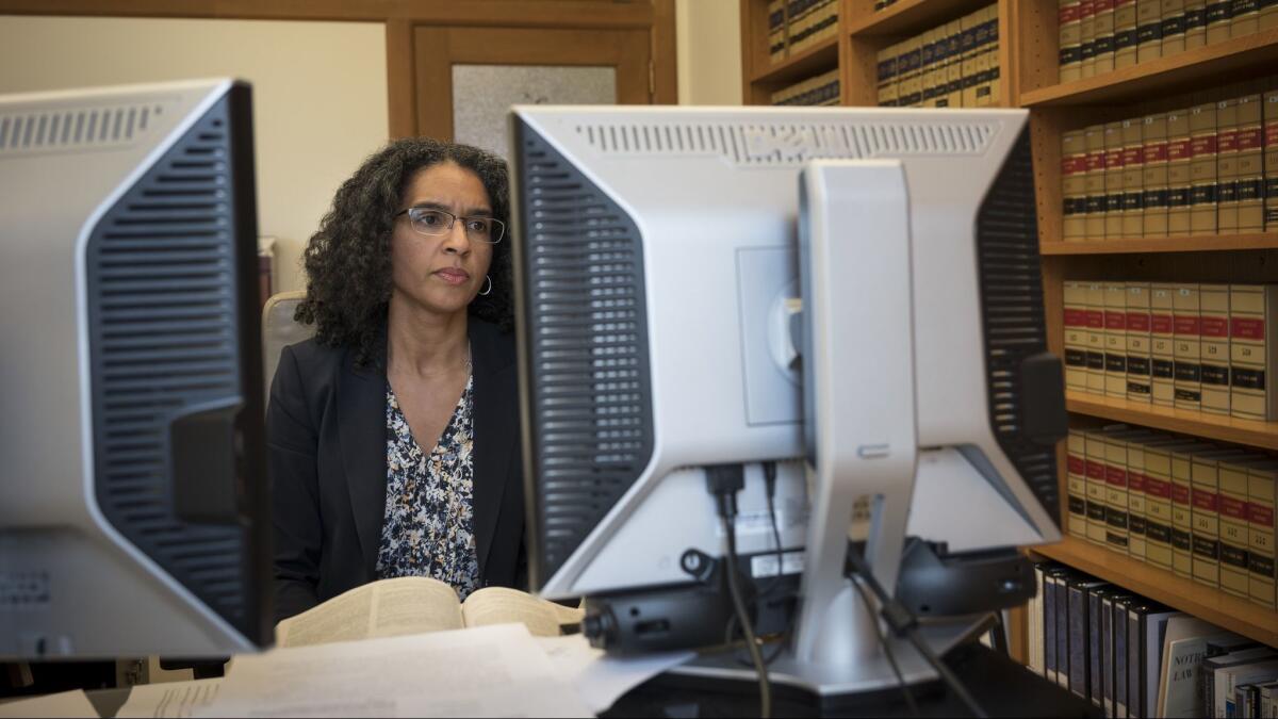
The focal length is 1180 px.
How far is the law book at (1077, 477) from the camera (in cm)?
239.6
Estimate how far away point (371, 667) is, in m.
0.984
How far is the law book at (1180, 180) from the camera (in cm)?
206.4
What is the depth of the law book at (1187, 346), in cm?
208.0
